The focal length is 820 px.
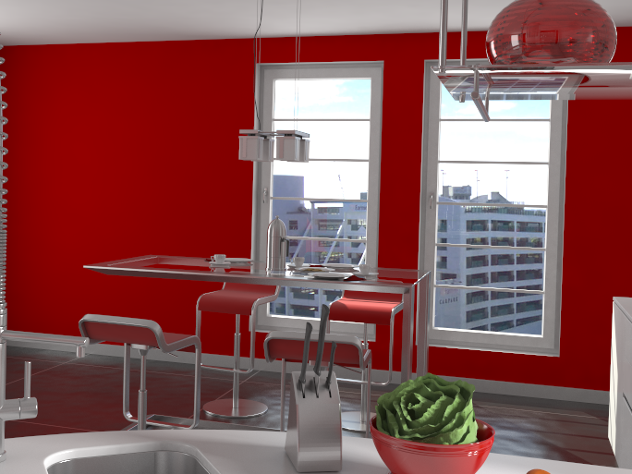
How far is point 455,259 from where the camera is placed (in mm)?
6174

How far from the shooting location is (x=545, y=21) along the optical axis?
1.33m

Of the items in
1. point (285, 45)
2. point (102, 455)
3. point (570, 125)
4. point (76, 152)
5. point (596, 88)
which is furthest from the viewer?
point (76, 152)

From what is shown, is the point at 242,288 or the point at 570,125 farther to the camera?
the point at 570,125

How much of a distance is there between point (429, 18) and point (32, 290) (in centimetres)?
399

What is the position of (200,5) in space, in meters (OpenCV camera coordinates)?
(-0.74, -1.50, 5.20)

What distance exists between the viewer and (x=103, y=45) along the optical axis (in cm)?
665

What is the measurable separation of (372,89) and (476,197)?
112cm

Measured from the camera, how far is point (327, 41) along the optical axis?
20.3ft

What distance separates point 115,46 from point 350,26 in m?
2.06

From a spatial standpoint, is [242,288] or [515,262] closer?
[242,288]

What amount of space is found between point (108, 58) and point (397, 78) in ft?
7.90

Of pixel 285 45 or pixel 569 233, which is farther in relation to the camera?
pixel 285 45

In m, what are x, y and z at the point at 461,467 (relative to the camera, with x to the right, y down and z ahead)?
(0.25, 0.40, 1.47)

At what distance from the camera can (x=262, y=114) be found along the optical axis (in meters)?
6.49

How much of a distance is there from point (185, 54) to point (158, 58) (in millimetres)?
237

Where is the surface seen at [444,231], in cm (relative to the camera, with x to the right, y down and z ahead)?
(96, -4, 618)

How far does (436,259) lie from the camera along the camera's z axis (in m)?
6.21

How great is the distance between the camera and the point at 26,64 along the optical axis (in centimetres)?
684

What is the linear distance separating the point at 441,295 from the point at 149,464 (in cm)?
464

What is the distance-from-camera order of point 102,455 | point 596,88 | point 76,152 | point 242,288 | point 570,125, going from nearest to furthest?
1. point 596,88
2. point 102,455
3. point 242,288
4. point 570,125
5. point 76,152

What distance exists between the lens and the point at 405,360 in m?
3.86

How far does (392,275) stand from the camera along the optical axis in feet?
13.9
